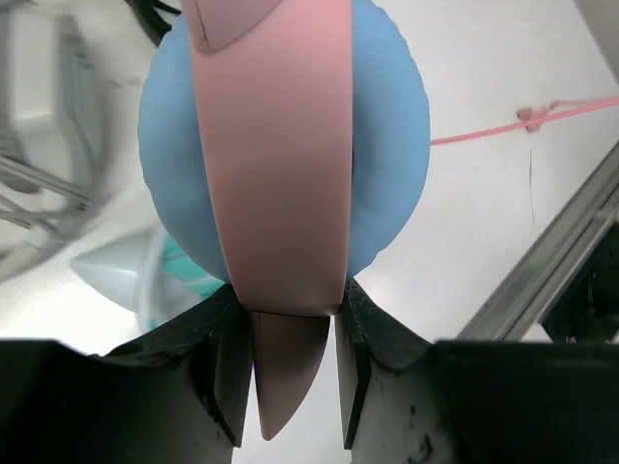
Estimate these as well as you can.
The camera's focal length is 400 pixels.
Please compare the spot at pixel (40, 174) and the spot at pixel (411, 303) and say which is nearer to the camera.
the spot at pixel (40, 174)

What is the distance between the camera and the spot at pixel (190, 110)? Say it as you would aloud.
nine centimetres

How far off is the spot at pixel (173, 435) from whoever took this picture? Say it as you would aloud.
six centimetres

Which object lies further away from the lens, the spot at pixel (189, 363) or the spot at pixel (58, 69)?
the spot at pixel (58, 69)

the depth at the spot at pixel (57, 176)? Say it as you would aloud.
twenty-four centimetres

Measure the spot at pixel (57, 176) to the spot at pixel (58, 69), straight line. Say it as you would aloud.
six centimetres

